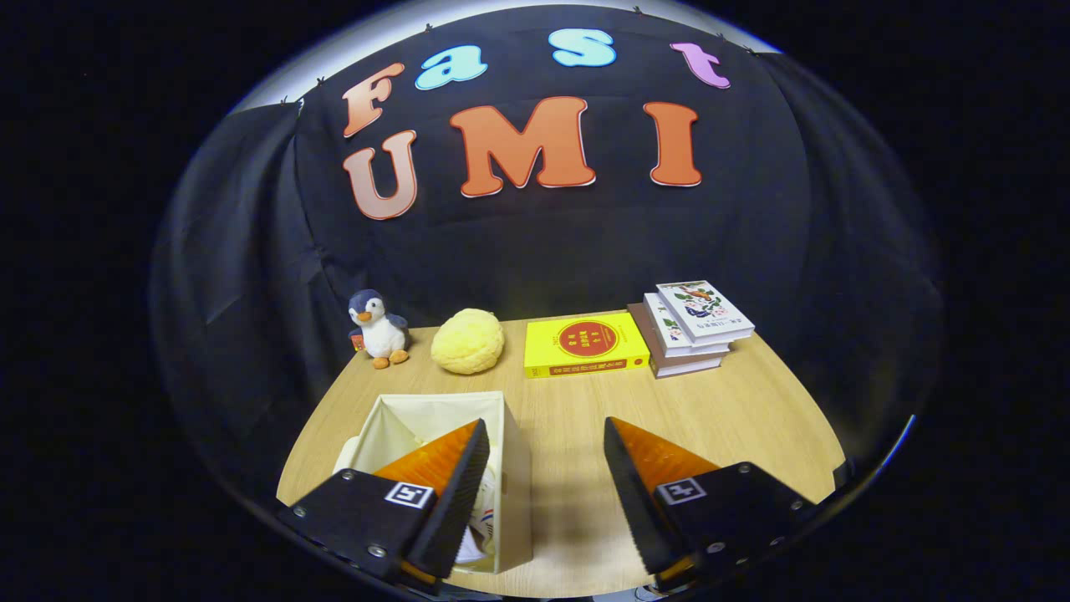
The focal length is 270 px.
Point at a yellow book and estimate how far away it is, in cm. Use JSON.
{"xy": [585, 344], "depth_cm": 56.8}
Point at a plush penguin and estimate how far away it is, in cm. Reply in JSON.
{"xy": [379, 328], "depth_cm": 60.0}
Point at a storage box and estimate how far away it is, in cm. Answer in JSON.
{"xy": [435, 418], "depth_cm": 33.4}
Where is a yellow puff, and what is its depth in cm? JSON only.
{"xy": [468, 340], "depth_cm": 53.7}
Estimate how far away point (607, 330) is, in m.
0.605
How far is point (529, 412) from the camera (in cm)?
46.4
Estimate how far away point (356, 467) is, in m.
0.211
